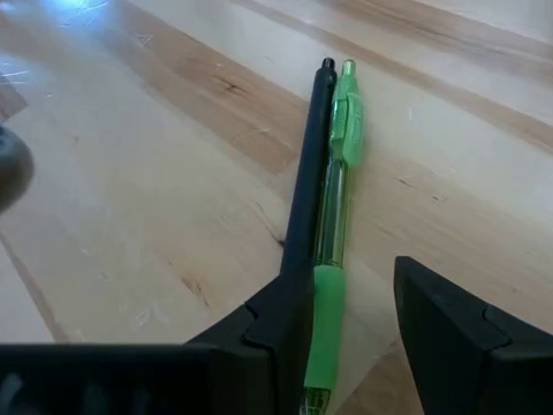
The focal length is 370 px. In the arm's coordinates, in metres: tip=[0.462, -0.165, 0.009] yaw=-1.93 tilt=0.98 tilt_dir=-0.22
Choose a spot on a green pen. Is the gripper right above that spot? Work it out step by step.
Green pen: at (338, 208)
Where the gripper would land: (361, 288)
Offset right in the image ≈ -0.006 m
Offset up in the image ≈ 0.027 m
Image right, in the arm's axes = (cos(yaw), sin(yaw)) = (cos(-1.93), sin(-1.93)) = (-0.352, -0.936)
Image up, in the arm's axes = (-sin(yaw), cos(yaw)) = (0.936, -0.352)
Move = offset right × image right + offset up × image up = -0.006 × (-0.352, -0.936) + 0.027 × (0.936, -0.352) = (0.027, -0.004) m
New position = tip + move = (0.462, -0.165) + (0.027, -0.004) = (0.489, -0.169) m
Distance to move = √(0.027² + (-0.004)²) = 0.027 m
Lined up (within 0.02 m)? 0.027 ≥ 0.02, so no
